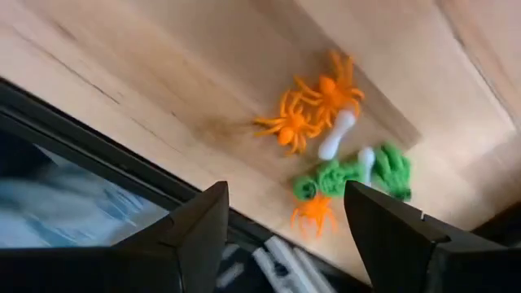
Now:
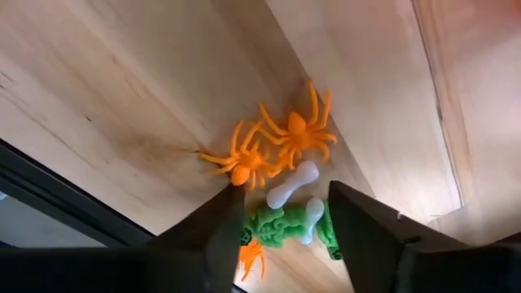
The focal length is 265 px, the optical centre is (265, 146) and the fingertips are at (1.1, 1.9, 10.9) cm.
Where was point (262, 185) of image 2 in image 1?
[304, 145]
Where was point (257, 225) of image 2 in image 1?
[318, 178]
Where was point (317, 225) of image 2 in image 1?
[372, 173]
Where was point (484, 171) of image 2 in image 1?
out of view
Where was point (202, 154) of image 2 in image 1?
[258, 125]
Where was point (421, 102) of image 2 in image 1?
[439, 37]
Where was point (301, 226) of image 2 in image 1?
[358, 175]
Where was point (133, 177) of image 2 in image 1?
[209, 156]
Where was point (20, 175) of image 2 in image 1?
[140, 176]
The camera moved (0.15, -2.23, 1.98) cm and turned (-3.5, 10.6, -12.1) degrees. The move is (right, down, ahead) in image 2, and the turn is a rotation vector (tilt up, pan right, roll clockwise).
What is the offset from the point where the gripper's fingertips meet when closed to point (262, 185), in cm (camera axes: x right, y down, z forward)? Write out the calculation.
Match in image 1: (304, 145)
Lens distortion: small
With the camera's turn undone = (304, 145) rotated by (3.5, -10.6, 12.1) degrees = (256, 132)
Parallax in y = 132 − 185 = -53 px
Pixels from centre = 132 − 146 = -14 px
Depth = (focal length × move down − pixels from centre × move ahead) ÷ parallax = (265 × (-2.23) − (-14) × 1.98) ÷ (-53) = (-590.95 − (-27.72)) ÷ (-53) = -563.23 ÷ (-53) = 10.6 cm
Right of the camera = (x − centre x) × depth ÷ focal length = (262 − 265) × 10.6 ÷ 265 = -0.1 cm
Down from the camera = (y − centre y) × depth ÷ focal length = (185 − 146) × 10.6 ÷ 265 = 1.6 cm
Offset = (right, down, depth) − fingertips = (-0.1, 1.6, 10.6) − (1.1, 1.9, 10.9) = (-1.2, -0.3, -0.3) cm
Between the fingers? yes
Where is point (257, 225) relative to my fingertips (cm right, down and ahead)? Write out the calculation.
Match in image 1: (318, 178)
Lens distortion: small
With the camera's turn undone = (318, 178) rotated by (3.5, -10.6, 12.1) degrees = (262, 166)
Parallax in y = 166 − 225 = -59 px
Pixels from centre = 166 − 146 = 20 px
Depth = (focal length × move down − pixels from centre × move ahead) ÷ parallax = (265 × (-2.23) − 20 × 1.98) ÷ (-59) = (-590.95 − 39.6) ÷ (-59) = -630.55 ÷ (-59) = 10.7 cm
Right of the camera = (x − centre x) × depth ÷ focal length = (257 − 265) × 10.7 ÷ 265 = -0.3 cm
Down from the camera = (y − centre y) × depth ÷ focal length = (225 − 146) × 10.7 ÷ 265 = 3.2 cm
Offset = (right, down, depth) − fingertips = (-0.3, 3.2, 10.7) − (1.1, 1.9, 10.9) = (-1.4, 1.3, -0.2) cm
Between the fingers? maybe
